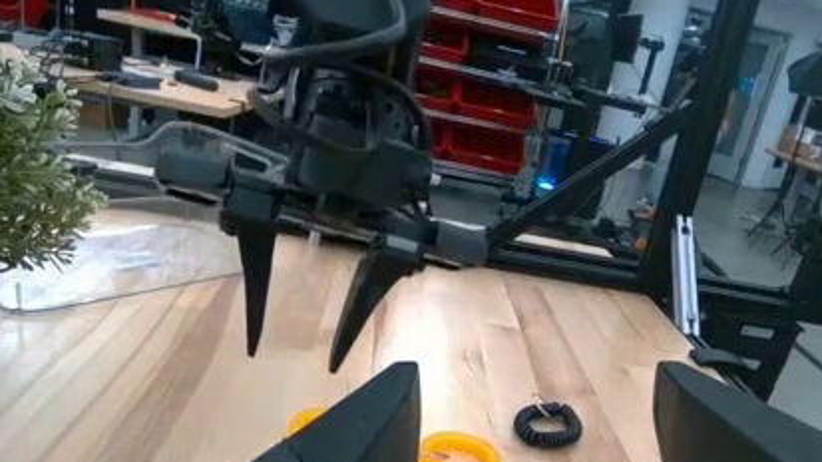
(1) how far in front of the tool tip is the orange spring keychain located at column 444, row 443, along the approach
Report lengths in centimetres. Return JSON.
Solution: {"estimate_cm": 26.4}
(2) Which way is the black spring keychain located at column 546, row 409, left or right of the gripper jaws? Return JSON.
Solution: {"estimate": "right"}
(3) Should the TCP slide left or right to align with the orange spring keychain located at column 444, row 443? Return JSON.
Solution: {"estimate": "left"}
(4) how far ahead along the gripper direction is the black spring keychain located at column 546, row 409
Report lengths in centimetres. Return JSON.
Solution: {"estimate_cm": 32.3}
